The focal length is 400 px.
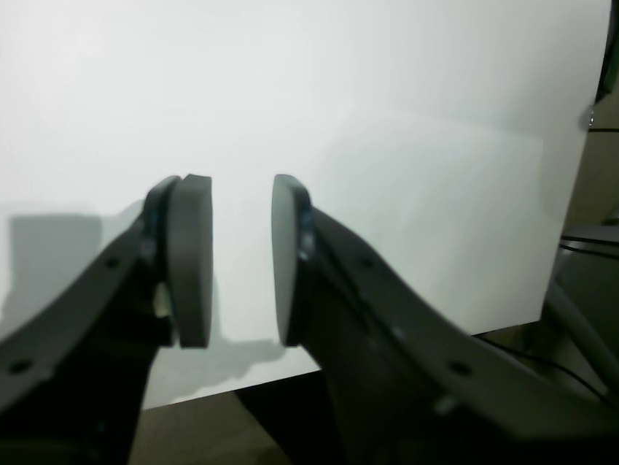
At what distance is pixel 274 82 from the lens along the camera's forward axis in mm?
175

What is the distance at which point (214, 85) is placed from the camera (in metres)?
0.165

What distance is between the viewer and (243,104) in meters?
0.172

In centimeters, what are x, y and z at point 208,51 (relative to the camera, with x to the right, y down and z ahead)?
(-4.2, -7.5, 16.1)

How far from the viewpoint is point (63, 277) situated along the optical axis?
15.5 centimetres

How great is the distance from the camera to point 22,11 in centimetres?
12.8

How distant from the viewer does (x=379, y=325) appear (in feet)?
0.221

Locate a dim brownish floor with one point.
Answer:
(617, 174)

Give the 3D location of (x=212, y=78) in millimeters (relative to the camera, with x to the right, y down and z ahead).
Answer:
(-41, -65, 164)

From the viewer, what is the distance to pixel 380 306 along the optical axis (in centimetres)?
7.1

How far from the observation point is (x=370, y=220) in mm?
218
